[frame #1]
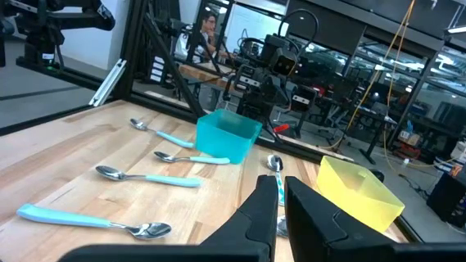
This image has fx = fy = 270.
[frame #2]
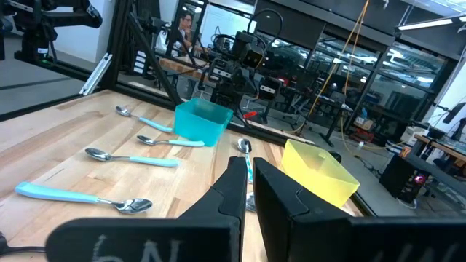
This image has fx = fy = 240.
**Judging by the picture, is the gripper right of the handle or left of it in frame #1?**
right

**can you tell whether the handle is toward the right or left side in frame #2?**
left

